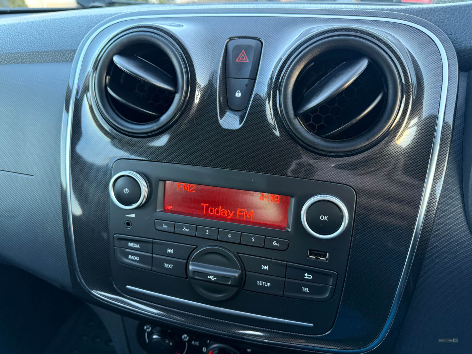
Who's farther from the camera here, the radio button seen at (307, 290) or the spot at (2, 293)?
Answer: spot at (2, 293)
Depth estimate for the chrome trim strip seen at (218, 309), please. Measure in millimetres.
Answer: 356
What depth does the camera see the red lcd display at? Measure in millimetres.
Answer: 333
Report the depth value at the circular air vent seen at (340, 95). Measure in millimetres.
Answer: 313
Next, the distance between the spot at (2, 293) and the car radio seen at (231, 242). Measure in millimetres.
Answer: 254
